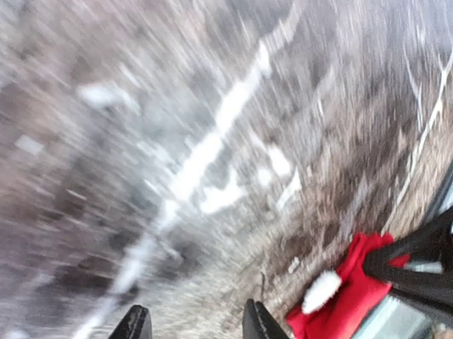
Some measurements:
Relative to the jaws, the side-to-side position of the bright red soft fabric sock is 0.076 m to the right.
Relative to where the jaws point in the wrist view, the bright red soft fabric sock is 0.063 m down.
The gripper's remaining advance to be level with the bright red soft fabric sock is 0.026 m.
